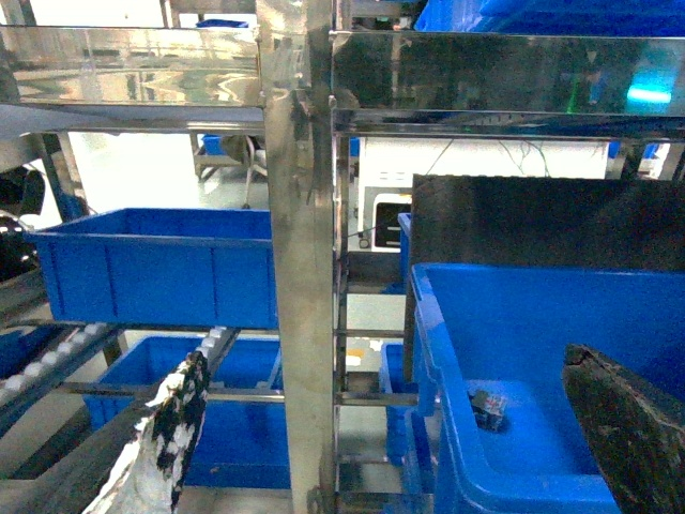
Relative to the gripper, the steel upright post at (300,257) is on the left.
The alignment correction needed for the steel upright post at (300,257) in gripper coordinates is 3.8 centimetres to the left and 5.5 centimetres down.
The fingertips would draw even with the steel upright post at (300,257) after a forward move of 14.6 centimetres.
